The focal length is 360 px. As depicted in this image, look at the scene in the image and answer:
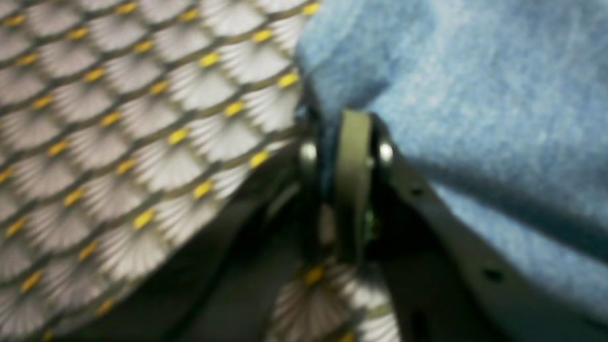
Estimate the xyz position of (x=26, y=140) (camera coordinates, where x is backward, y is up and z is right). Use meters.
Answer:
(-0.193, 0.016, -0.140)

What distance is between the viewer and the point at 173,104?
0.585 feet

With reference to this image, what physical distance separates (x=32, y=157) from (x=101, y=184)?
0.143 feet

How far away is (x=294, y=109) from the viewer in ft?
0.543

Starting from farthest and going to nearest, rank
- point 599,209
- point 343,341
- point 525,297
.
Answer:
point 343,341
point 599,209
point 525,297

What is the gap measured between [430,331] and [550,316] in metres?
0.025

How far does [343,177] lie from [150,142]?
11.5 cm

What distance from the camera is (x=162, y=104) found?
0.180 metres

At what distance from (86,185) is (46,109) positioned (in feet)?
0.164

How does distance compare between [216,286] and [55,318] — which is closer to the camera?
[216,286]

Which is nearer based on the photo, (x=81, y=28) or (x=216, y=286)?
(x=216, y=286)

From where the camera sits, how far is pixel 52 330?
0.166 meters

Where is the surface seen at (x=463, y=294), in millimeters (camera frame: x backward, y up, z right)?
(-59, -21, 27)

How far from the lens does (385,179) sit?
0.091m

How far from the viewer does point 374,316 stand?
0.459 feet

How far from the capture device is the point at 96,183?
17.8 centimetres

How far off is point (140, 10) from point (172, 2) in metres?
0.018

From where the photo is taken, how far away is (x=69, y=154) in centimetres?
18.5

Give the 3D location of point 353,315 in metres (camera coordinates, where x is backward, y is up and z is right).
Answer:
(-0.141, -0.057, 0.020)

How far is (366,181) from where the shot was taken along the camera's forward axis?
9.9 cm

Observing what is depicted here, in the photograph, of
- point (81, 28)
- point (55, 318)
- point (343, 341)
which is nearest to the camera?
point (343, 341)

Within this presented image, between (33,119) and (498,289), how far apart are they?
22.3 centimetres

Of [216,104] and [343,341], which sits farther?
[216,104]
